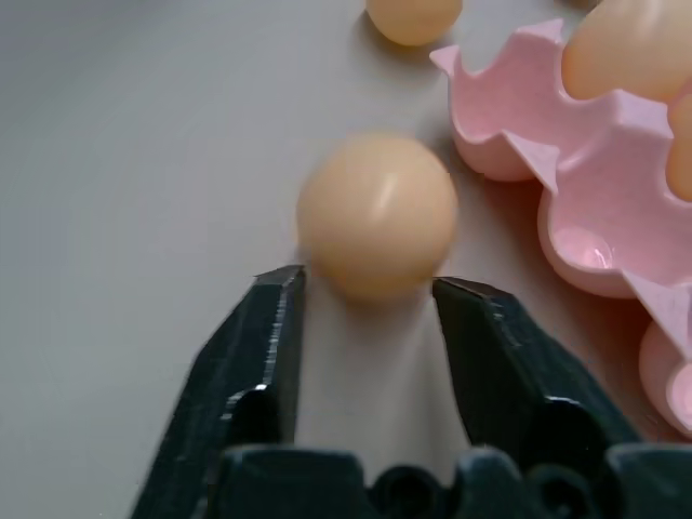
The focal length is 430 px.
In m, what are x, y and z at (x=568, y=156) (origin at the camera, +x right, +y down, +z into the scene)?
(0.064, -0.029, 0.121)

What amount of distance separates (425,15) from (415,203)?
93mm

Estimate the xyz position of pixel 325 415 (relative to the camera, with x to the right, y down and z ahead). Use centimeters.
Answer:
(-0.4, 3.5, 9.5)

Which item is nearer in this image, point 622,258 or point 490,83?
point 622,258

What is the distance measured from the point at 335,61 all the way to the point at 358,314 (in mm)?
98

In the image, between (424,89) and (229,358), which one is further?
(424,89)

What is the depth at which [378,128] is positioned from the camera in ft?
0.466

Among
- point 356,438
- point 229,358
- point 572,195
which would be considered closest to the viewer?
point 229,358

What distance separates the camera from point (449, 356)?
0.323 feet

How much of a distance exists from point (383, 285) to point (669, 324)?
60 millimetres

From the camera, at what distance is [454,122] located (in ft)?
0.410

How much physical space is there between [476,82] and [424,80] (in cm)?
2.9

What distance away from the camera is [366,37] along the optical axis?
0.165 metres

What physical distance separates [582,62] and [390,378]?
0.369 ft

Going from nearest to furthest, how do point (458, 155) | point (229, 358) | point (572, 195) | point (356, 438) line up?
point (229, 358), point (356, 438), point (572, 195), point (458, 155)

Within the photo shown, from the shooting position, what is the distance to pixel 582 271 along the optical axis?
105 mm

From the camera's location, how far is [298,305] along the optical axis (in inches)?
3.84

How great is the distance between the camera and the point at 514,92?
0.445 ft

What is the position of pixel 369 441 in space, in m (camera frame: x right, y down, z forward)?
(0.006, 0.041, 0.095)

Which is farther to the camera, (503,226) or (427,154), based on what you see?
(503,226)

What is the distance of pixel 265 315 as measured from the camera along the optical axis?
0.076 metres

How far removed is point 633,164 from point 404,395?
0.290ft

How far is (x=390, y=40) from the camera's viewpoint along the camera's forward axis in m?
0.167
